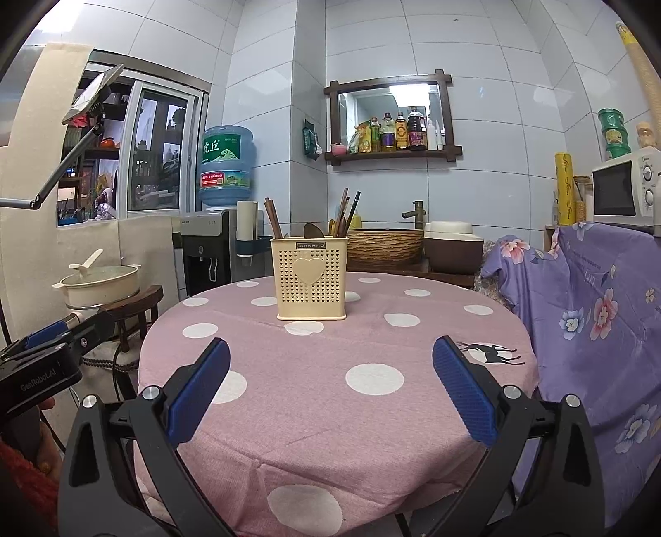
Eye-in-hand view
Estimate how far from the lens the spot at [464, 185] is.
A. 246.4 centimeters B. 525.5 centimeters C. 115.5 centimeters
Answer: C
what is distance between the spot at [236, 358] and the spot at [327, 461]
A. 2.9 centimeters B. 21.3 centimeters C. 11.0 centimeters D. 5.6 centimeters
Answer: B
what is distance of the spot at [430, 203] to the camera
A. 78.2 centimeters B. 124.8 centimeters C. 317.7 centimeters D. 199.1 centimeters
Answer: B
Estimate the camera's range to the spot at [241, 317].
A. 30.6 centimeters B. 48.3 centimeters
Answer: B
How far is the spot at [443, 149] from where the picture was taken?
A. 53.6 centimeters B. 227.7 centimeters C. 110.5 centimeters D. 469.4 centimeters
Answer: C
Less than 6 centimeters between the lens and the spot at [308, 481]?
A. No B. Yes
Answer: A
